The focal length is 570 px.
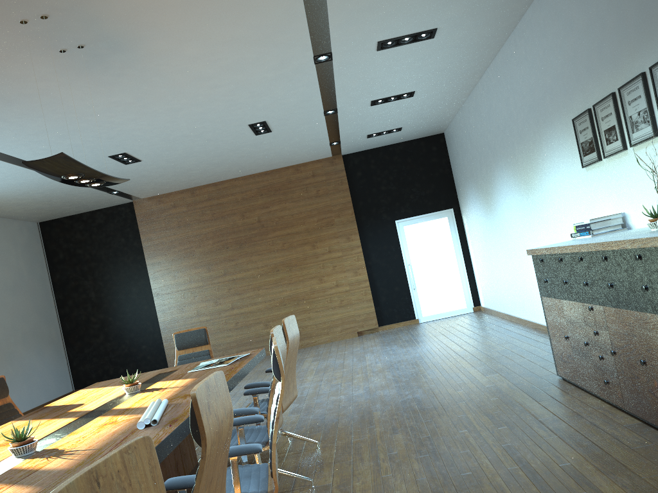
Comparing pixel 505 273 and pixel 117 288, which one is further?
pixel 117 288

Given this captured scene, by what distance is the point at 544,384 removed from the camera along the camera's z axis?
521 centimetres

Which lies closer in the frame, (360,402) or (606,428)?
(606,428)

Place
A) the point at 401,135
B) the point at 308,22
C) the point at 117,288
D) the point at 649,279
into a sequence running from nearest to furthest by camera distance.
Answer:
the point at 649,279
the point at 308,22
the point at 401,135
the point at 117,288

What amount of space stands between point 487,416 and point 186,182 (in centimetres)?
824

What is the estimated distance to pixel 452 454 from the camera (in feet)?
12.9

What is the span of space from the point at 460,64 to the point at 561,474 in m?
5.71

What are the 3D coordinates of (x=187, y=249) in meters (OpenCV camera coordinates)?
(-2.91, -0.48, 11.75)

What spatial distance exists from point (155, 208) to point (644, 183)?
9495 millimetres

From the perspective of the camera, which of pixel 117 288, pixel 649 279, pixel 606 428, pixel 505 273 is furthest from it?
pixel 117 288

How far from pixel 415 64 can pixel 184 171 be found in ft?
15.8

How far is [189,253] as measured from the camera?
11.7m

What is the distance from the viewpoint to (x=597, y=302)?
4.06 metres

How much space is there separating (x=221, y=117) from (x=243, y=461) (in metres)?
5.33

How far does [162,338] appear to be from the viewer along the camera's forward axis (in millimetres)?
11792

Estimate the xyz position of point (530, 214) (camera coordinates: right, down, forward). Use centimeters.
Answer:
(261, -75, 739)

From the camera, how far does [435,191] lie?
38.2ft

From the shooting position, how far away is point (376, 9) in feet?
17.4

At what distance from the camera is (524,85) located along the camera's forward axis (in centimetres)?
664

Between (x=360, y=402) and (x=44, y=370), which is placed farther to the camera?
(x=44, y=370)

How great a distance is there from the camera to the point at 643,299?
340cm

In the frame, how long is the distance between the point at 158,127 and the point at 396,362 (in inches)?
176

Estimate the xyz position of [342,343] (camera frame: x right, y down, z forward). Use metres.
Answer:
(0.27, 1.38, 11.14)
